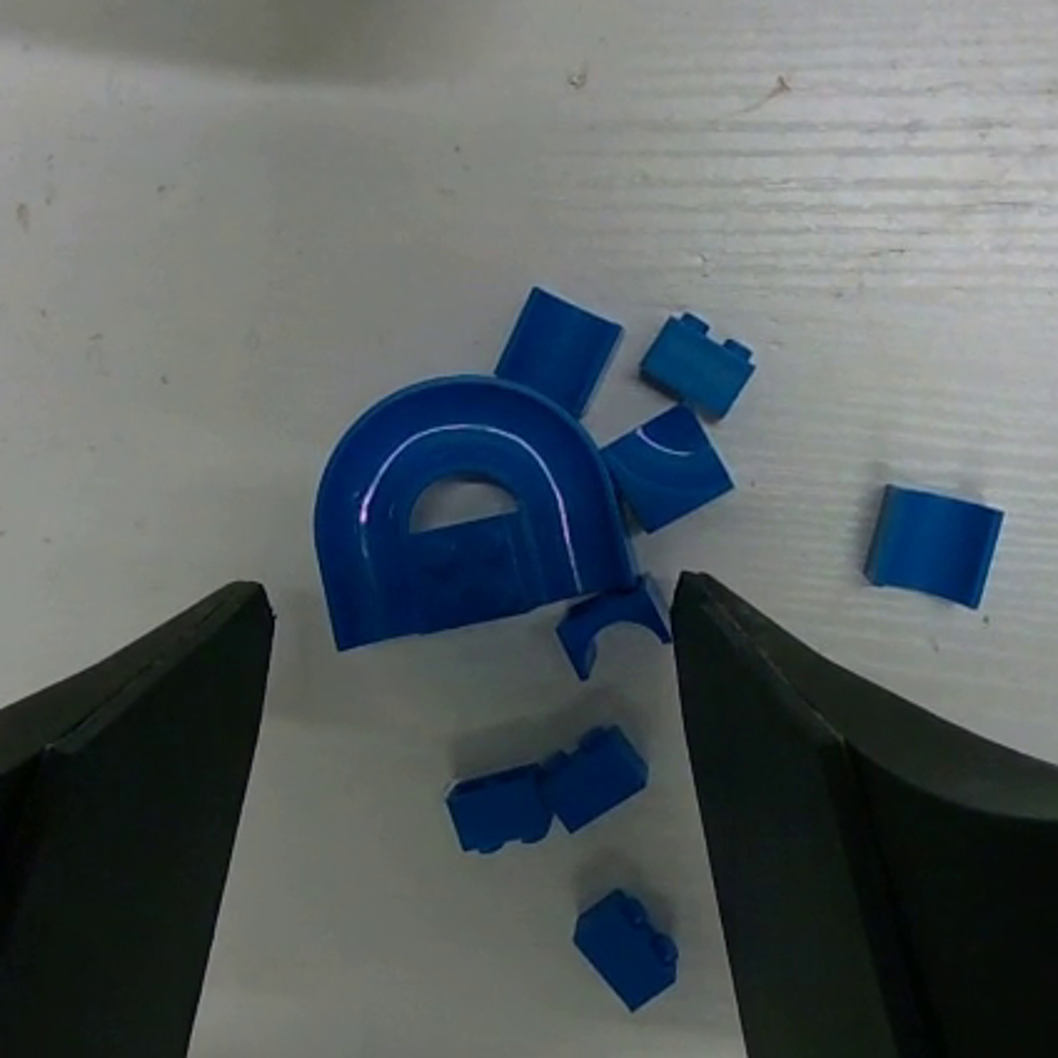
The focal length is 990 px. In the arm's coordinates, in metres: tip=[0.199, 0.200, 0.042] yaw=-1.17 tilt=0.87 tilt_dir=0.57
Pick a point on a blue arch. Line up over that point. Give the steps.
Blue arch: pixel (427, 520)
Where the gripper would land: (476, 593)
Gap right in the picture ≈ -0.012 m
Gap up in the picture ≈ 0.010 m
Picture right, in the arm's axes = (cos(yaw), sin(yaw)) = (cos(-1.17), sin(-1.17)) = (0.390, -0.921)
Picture up, in the arm's axes = (-sin(yaw), cos(yaw)) = (0.921, 0.390)
Move = gap right × picture right + gap up × picture up = -0.012 × (0.390, -0.921) + 0.010 × (0.921, 0.390) = (0.005, 0.015) m
New position = tip + move = (0.199, 0.200) + (0.005, 0.015) = (0.204, 0.215) m
Length of the move = √(0.005² + 0.015²) = 0.016 m
Lined up before moving (within 0.02 m)? 0.016 < 0.02, so yes
